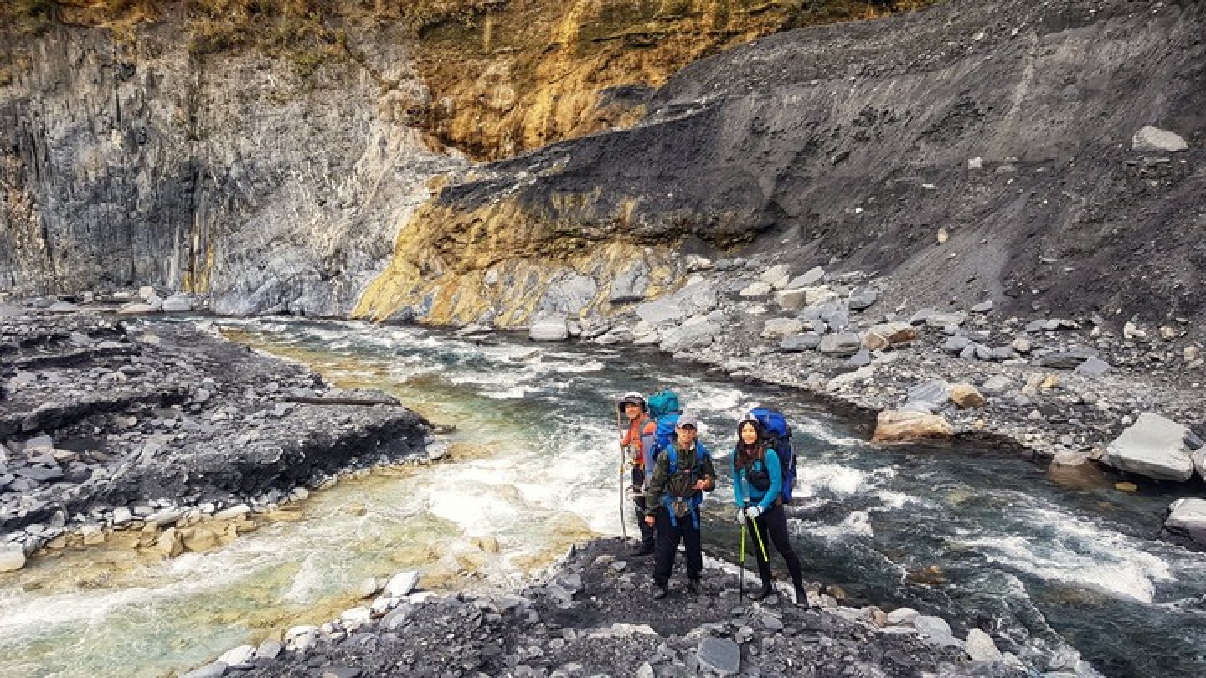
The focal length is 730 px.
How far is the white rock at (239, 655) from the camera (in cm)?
651.2
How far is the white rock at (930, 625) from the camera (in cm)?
678.1
